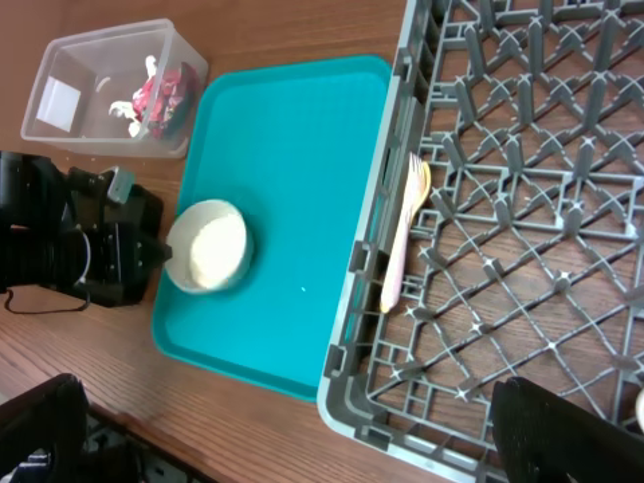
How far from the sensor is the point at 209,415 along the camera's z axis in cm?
54.1

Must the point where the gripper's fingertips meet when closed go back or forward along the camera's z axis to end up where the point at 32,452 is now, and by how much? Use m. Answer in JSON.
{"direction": "back", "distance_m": 0.021}

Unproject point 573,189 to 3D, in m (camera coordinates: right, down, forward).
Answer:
(0.229, -0.047, 0.414)

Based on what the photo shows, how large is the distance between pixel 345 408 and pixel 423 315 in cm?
11.6

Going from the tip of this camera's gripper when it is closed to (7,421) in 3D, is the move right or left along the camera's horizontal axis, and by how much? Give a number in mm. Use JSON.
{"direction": "left", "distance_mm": 44}

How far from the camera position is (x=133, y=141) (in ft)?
1.92

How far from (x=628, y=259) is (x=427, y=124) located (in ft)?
0.74

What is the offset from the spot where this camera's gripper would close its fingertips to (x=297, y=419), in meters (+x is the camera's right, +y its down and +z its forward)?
(-0.021, 0.166, 0.395)

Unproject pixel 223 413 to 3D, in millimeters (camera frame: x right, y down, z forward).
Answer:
(-123, 214, 534)

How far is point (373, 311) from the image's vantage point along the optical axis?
443mm

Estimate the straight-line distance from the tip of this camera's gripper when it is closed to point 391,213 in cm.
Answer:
35.3

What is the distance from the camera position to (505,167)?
0.44 m

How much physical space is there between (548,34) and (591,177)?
15.7cm

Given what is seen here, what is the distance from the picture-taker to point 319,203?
53.5 cm

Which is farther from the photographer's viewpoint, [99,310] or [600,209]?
[99,310]

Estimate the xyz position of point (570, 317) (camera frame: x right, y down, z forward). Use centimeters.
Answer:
(21.7, 6.6, 39.7)

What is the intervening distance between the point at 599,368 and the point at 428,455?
6.34 inches

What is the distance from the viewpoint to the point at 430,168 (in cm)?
47.5

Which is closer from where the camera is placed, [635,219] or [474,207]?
[635,219]

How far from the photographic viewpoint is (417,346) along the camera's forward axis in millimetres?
446

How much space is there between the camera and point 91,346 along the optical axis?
2.171ft

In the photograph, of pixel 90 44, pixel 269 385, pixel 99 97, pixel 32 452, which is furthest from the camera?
pixel 99 97

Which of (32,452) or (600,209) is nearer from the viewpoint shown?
(32,452)

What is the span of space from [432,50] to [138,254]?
0.40 meters

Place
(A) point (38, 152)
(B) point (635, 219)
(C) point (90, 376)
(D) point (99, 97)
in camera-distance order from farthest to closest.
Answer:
(A) point (38, 152), (D) point (99, 97), (C) point (90, 376), (B) point (635, 219)

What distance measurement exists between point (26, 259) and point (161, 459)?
303 millimetres

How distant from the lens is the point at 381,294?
43.2 centimetres
